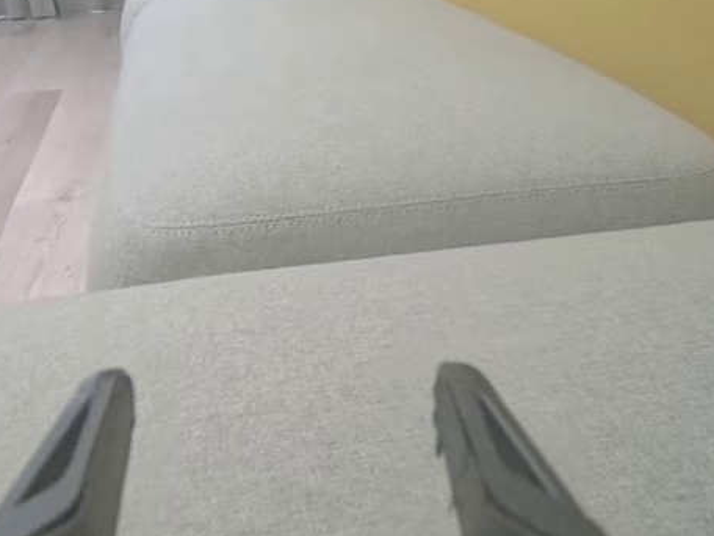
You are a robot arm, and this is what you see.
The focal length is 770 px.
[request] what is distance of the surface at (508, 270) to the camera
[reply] ~422 millimeters.
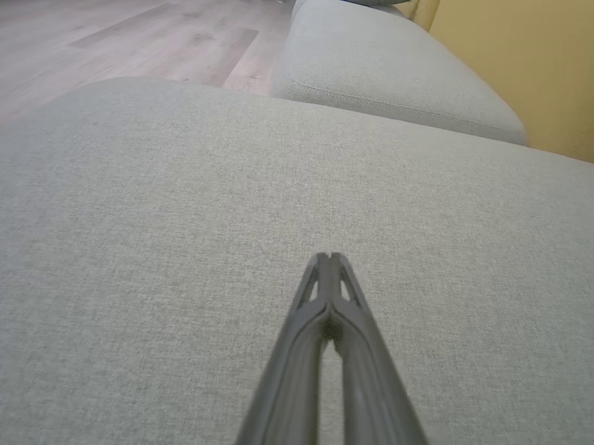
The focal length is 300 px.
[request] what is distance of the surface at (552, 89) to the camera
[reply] ~610 millimeters.
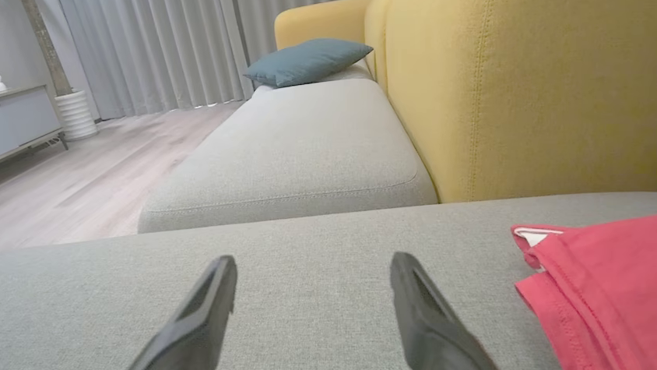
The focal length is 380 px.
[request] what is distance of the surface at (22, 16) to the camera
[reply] ~3062 millimeters.
